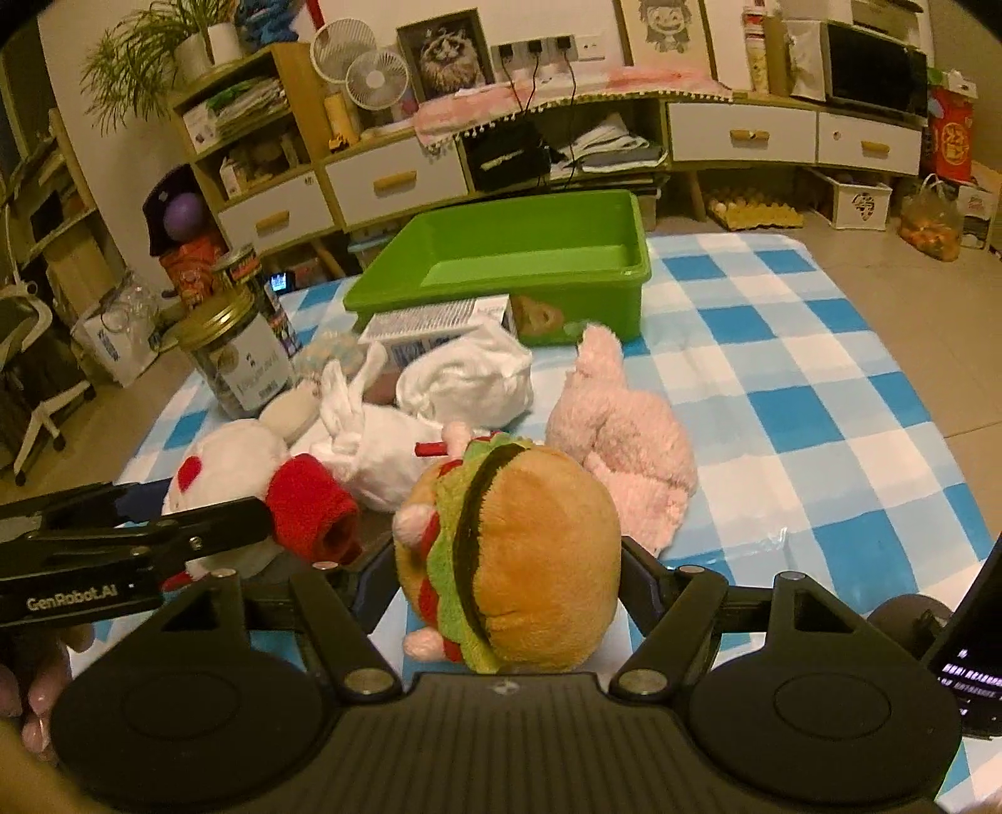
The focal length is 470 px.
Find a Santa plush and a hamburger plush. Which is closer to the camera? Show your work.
Santa plush: pixel (242, 459), depth ≈ 17.2 cm
Hamburger plush: pixel (506, 538), depth ≈ 10.1 cm
Compare the depths: 10.1 < 17.2
Closer to the camera: hamburger plush
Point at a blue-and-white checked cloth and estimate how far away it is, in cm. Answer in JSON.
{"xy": [830, 473], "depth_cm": 22.7}
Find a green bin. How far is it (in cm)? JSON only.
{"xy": [568, 255], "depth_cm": 47.8}
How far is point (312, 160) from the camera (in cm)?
102.2
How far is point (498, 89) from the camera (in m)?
0.98
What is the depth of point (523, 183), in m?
1.07
